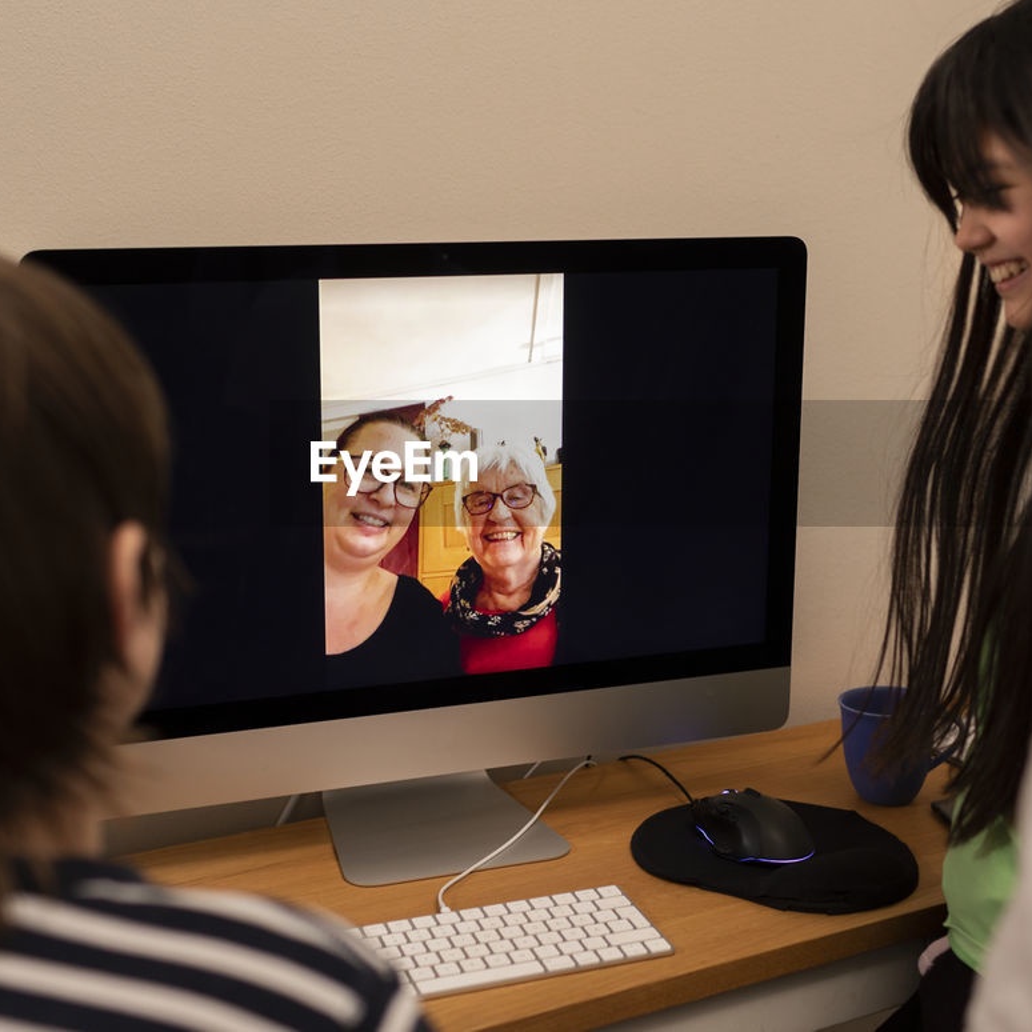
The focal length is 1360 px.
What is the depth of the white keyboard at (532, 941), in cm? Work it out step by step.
Edge pixels: (355, 931), (672, 951)
True span ≈ 27.5 cm
Apparent span = √((672 − 355)² + (951 − 931)²) = 318 px
Depth = focal length × true span / apparent span = 1360 × 27.5 / 318 = 117.6 cm
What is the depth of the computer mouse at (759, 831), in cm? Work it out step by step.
Edge pixels: (696, 829), (808, 829)
True span ≈ 11.2 cm
Apparent span = 808 − 696 = 112 px
Depth = focal length × true span / apparent span = 1360 × 11.2 / 112 = 136.0 cm
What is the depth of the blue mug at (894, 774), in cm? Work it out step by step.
Edge pixels: (891, 686), (891, 807)
True span ≈ 13.4 cm
Apparent span = 807 − 686 = 121 px
Depth = focal length × true span / apparent span = 1360 × 13.4 / 121 = 150.6 cm
